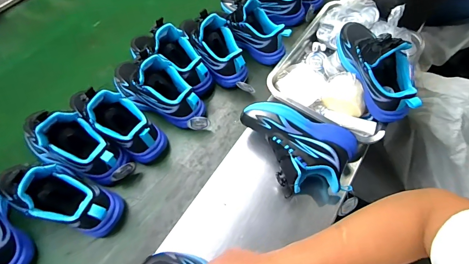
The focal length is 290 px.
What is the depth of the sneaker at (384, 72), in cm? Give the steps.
Opposite edges: (347, 22), (402, 118)
Physical size across the line of sight ≈ 22.0 cm
Apparent size = √((402 - 347)² + (118 - 22)²) = 111 px
Distance = focal length · physical size / apparent size = 290 · 22.0 / 111 = 57.5 cm
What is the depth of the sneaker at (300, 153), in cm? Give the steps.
Opposite edges: (240, 116), (353, 160)
Physical size across the line of sight ≈ 22.8 cm
Apparent size = √((353 - 240)² + (160 - 116)²) = 121 px
Distance = focal length · physical size / apparent size = 290 · 22.8 / 121 = 54.6 cm
